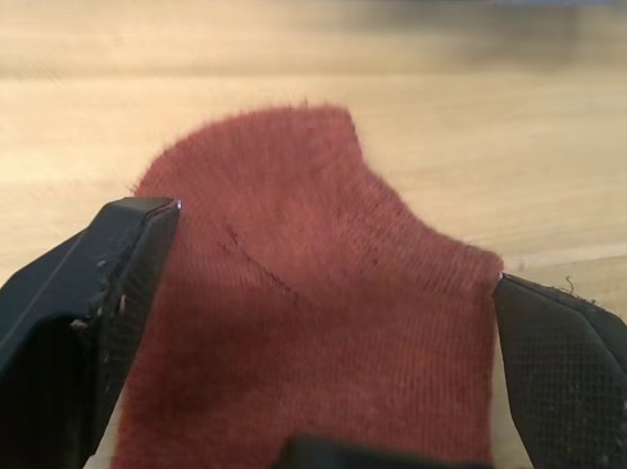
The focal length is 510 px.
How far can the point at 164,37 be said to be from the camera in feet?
0.472

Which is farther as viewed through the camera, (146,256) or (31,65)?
(31,65)

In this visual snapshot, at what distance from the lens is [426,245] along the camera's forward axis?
114 millimetres

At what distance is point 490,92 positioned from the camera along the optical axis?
0.518 ft

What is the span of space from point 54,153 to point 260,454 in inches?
3.46

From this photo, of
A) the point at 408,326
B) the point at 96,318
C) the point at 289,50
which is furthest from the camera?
the point at 289,50

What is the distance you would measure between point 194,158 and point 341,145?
0.035 metres

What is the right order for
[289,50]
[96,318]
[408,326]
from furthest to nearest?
[289,50] → [408,326] → [96,318]

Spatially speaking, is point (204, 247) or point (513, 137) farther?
point (513, 137)

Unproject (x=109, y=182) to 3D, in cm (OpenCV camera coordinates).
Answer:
(-4.8, -1.2, 11.9)

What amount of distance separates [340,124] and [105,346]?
8.1 cm

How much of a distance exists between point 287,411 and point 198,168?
60 millimetres

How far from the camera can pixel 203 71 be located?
14.0cm

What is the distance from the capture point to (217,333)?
0.305 ft

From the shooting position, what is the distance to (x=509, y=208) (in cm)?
13.6

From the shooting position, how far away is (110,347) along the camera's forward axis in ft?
0.205

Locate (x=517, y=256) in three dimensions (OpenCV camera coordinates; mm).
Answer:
(52, 6, 129)

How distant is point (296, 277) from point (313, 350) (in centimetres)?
1.5

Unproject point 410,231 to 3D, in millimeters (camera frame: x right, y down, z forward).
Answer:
(22, -1, 116)

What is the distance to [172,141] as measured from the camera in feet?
0.412

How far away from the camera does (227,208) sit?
0.112 metres

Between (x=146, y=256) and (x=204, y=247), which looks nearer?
(x=146, y=256)
